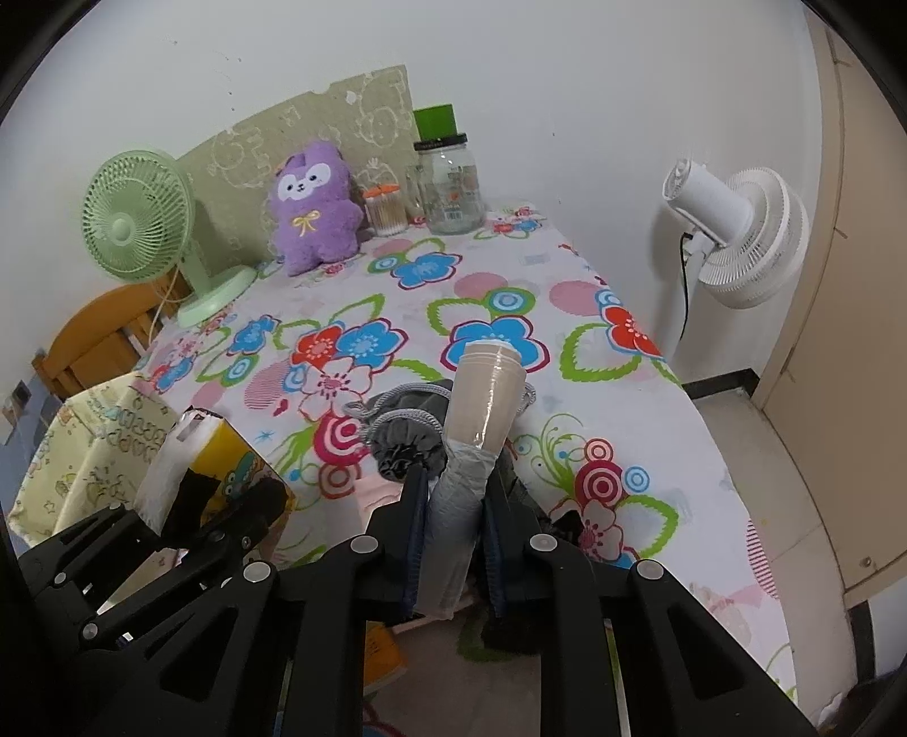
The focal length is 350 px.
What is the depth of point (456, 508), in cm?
10.0
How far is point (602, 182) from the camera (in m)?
0.527
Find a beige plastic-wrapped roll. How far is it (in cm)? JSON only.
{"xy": [489, 380], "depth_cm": 10.6}
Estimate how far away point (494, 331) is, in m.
0.279
